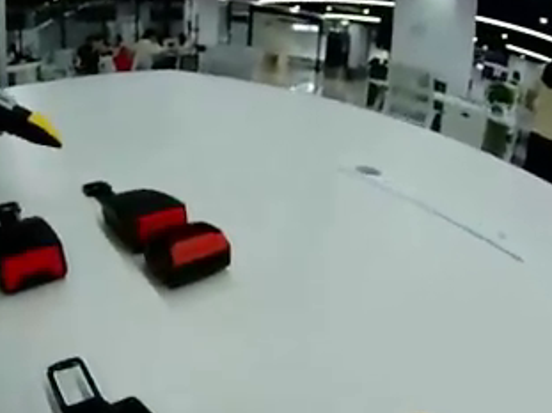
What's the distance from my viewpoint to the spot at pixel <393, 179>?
524 mm
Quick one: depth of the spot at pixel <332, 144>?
651 mm
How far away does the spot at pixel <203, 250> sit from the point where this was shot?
250 mm
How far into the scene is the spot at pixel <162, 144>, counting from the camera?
547 mm
